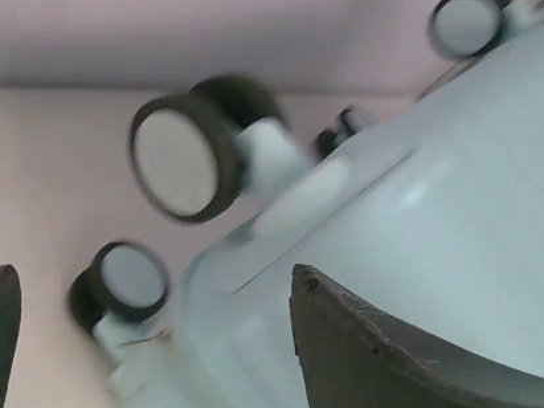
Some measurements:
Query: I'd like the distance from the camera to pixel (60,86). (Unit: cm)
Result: Its depth is about 46.5 cm.
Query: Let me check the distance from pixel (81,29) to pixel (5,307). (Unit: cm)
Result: About 35.0 cm, straight-line.
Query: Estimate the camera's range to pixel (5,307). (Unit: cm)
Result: 12.4 cm from the camera.
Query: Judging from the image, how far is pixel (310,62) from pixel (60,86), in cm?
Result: Roughly 27.3 cm.
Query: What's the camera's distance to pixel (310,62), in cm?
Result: 62.2 cm or so.
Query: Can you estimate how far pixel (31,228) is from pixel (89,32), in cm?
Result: That's roughly 16.2 cm.
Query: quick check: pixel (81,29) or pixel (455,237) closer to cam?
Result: The nearer one is pixel (455,237).
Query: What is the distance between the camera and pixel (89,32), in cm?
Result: Approximately 42.9 cm.
